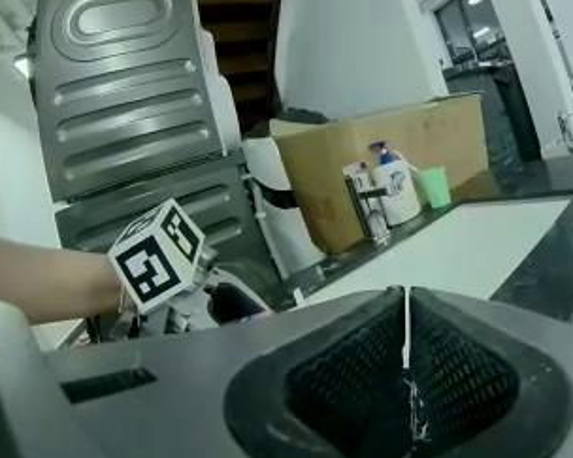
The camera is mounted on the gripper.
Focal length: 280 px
* **depth to point (370, 29):** 109 centimetres
* **estimated 3D distance, point (453, 300) to point (310, 132):** 72 centimetres
* **depth of point (475, 68):** 111 centimetres
* **3D distance between point (475, 68) and point (406, 68):** 54 centimetres
* **point-to-point distance point (551, 89)–point (370, 29):** 112 centimetres
